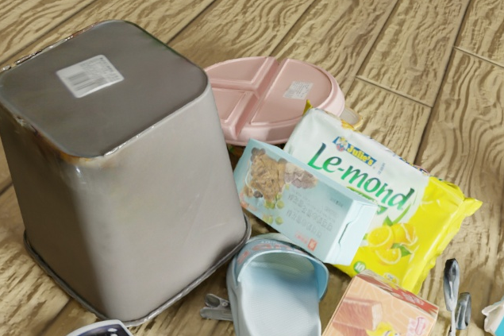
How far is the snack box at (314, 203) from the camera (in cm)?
81.2
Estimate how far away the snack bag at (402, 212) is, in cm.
87.5
